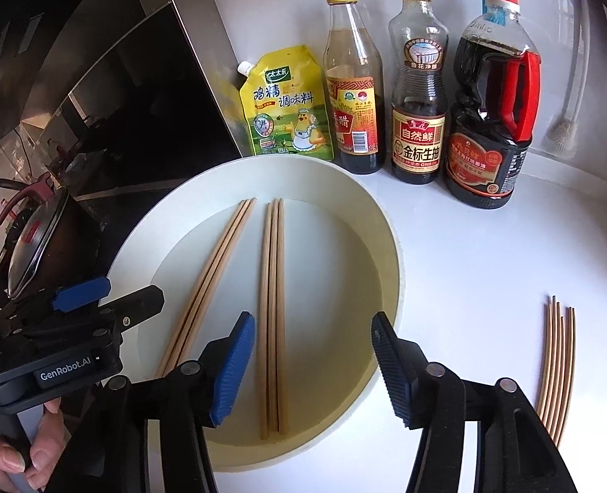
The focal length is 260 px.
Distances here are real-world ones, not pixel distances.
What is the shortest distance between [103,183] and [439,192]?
0.769 meters

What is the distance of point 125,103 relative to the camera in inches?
11.88

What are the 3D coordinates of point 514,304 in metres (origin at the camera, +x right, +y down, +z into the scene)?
(0.209, 0.054, 0.188)

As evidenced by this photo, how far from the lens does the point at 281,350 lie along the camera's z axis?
198 mm

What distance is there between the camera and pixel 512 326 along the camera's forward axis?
176 mm

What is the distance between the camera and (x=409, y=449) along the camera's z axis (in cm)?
14.5

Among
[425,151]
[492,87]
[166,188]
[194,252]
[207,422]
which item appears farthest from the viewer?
[166,188]

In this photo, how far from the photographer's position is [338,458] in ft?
0.506

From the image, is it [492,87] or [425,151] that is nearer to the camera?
[492,87]

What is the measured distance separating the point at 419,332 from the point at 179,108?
402mm

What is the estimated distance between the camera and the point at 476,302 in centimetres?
20.2

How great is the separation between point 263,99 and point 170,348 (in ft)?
1.100

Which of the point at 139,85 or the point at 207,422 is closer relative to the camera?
the point at 207,422

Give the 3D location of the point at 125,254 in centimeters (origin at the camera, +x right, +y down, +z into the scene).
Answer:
(-20.4, 0.6, 24.5)

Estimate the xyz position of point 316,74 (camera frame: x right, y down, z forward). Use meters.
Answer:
(0.015, -0.227, 0.286)

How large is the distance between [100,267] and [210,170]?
8.56 inches

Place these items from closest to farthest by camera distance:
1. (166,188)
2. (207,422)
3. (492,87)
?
1. (207,422)
2. (492,87)
3. (166,188)

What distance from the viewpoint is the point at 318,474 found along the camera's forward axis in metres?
0.148

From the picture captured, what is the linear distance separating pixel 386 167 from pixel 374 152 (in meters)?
0.043

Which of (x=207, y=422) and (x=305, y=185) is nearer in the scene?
(x=207, y=422)

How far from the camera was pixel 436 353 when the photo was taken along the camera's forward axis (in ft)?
0.614

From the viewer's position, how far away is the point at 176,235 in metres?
0.300

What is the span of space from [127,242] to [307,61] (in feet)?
1.034
